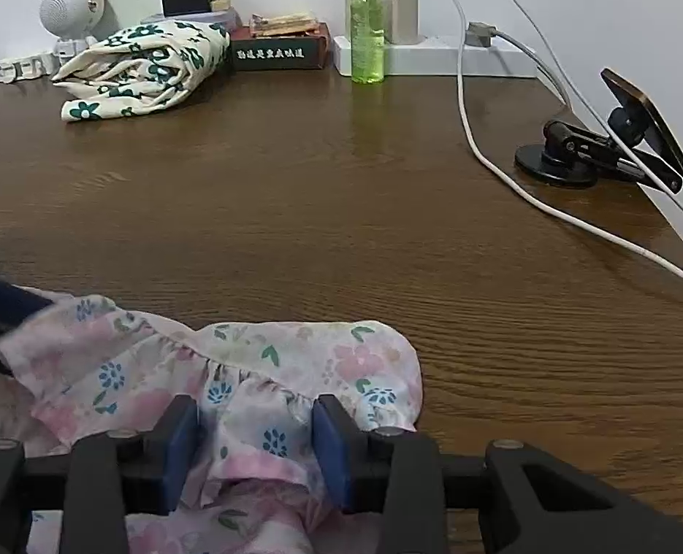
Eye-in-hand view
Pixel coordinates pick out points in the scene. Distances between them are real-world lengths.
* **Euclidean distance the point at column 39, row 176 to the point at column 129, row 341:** 0.261 m.
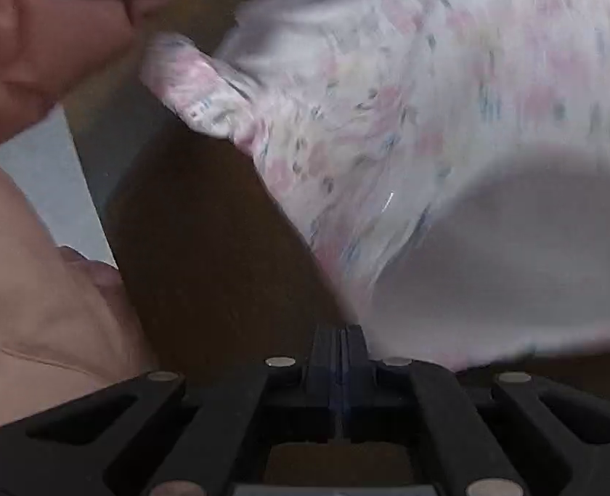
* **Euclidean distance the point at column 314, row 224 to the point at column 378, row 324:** 0.063 m.
